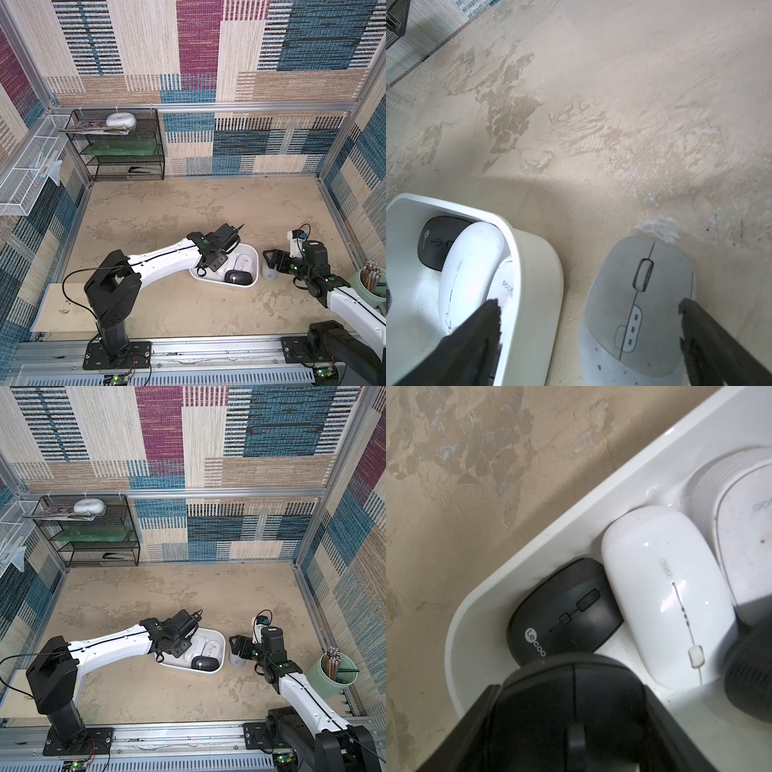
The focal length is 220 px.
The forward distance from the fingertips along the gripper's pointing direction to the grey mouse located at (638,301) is 2.3 cm.
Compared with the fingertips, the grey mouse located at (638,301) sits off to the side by 2.8 cm to the right.
